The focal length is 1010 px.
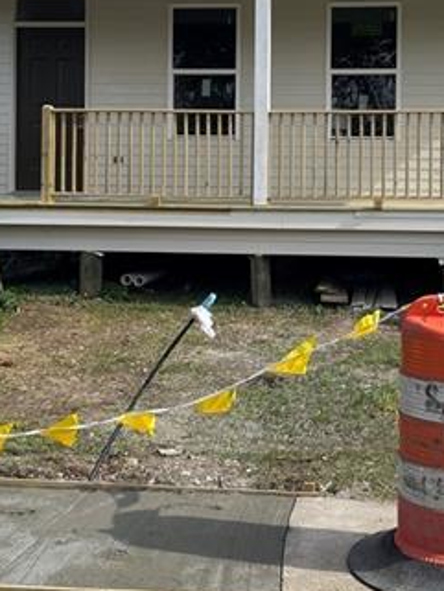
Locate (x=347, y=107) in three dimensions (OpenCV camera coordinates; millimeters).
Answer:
(1520, -2284, 12075)

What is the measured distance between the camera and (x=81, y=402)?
272 inches

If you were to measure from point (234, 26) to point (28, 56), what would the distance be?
2.67 meters

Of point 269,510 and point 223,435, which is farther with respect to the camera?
point 223,435

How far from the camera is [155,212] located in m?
10.7

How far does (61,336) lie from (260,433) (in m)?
3.46

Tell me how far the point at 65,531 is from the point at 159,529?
40 centimetres

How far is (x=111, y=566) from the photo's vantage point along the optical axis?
4.15 metres

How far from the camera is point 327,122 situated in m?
10.6

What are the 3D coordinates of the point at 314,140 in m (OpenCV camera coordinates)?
(1.08, -1.82, 11.71)

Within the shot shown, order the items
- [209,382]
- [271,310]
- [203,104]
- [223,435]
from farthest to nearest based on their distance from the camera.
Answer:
[203,104] → [271,310] → [209,382] → [223,435]

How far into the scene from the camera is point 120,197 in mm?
11637

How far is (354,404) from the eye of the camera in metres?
6.76

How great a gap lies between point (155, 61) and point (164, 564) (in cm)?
922

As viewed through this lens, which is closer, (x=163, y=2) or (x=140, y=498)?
(x=140, y=498)

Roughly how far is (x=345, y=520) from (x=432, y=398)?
1.01 metres

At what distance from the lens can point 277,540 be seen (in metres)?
4.40

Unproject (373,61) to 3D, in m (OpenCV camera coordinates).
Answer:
(1.82, -2.82, 11.89)

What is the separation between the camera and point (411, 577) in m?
3.90

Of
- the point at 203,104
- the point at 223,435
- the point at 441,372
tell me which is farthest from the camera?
the point at 203,104

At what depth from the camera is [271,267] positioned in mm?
11541

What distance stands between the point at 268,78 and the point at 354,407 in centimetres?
488

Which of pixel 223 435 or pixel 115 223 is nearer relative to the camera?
pixel 223 435
